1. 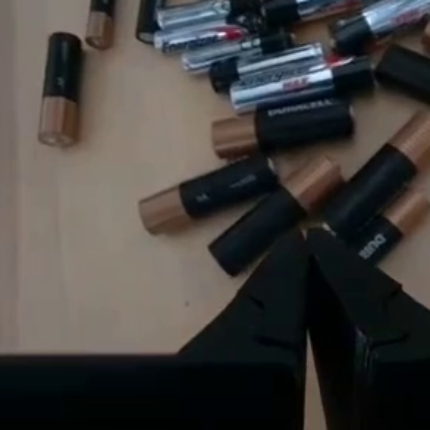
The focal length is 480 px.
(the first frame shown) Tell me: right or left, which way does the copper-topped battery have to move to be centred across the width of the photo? Right.
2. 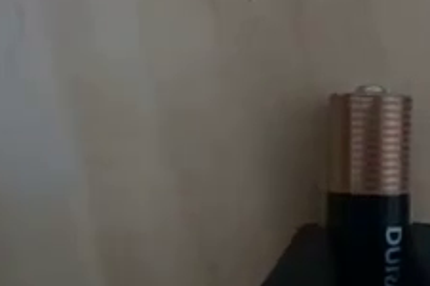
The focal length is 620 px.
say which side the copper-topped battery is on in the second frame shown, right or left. Right.
